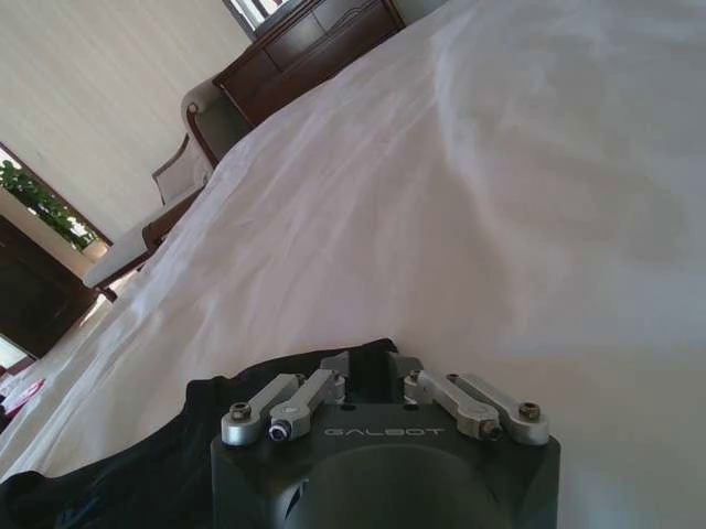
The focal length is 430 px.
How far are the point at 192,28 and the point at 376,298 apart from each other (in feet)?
10.866

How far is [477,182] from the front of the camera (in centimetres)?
30.3

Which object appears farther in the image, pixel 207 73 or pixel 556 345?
pixel 207 73

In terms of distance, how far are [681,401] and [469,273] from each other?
11.9 cm

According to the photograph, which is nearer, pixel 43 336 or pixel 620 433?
pixel 620 433

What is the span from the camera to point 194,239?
654 millimetres

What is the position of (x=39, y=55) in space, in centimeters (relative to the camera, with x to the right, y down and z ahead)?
(-226.2, -155.6, 313.3)

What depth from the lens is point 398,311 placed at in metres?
0.256

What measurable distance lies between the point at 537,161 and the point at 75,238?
17.683 feet

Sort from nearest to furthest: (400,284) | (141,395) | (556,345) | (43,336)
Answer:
(556,345), (400,284), (141,395), (43,336)

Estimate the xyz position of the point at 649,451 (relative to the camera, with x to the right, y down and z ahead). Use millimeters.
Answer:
(96, 59, 137)

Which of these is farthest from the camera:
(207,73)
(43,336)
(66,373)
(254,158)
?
(43,336)

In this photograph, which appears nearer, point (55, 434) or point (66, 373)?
point (55, 434)

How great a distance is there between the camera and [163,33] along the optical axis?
9.729 feet

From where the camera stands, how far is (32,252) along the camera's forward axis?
4.213 meters

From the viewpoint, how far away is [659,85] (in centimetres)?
25.9

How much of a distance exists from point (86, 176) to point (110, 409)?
4.004 metres

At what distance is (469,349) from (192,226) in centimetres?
66.3

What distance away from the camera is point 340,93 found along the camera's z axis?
32.85 inches

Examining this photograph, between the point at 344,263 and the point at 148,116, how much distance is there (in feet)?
11.712

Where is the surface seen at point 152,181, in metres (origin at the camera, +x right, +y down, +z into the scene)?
(-1.660, -0.737, 3.650)

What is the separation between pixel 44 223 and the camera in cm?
447.4

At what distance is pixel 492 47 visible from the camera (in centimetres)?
46.0
